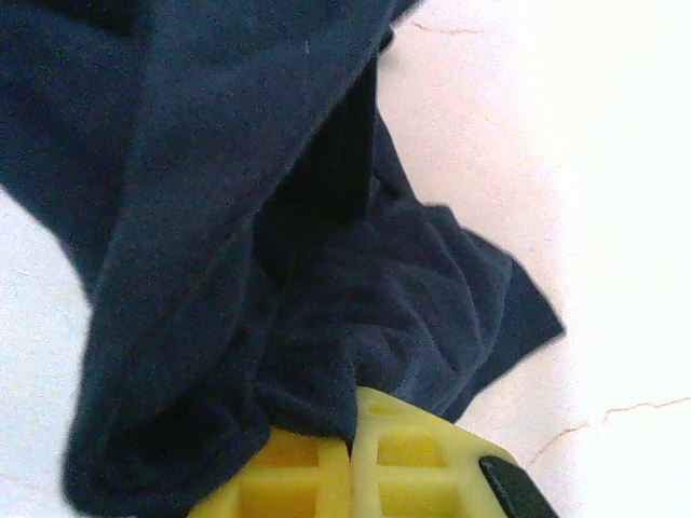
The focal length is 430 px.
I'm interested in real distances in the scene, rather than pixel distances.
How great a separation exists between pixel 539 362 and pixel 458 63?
0.190 m

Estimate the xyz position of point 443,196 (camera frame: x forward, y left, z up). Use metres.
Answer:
(0.245, -0.058, 0.036)

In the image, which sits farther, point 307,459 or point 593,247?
point 593,247

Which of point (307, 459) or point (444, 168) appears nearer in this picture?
point (307, 459)

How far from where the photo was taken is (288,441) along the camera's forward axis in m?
0.071

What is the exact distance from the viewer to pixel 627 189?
25.4 centimetres

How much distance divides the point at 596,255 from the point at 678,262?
1.93 inches

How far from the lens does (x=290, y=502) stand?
0.196ft

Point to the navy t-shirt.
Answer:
(216, 162)

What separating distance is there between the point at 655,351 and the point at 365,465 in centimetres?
23.4

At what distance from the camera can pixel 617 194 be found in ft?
0.828

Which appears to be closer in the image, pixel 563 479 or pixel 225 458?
pixel 225 458

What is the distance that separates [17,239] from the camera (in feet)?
0.731

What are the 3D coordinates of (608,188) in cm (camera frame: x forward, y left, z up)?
(25.3, -16.0, 4.3)

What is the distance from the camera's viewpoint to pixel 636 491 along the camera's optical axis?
0.206 m

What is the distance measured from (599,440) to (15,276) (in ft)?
1.018

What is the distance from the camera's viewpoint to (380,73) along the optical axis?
267mm

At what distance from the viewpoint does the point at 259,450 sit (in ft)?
0.221
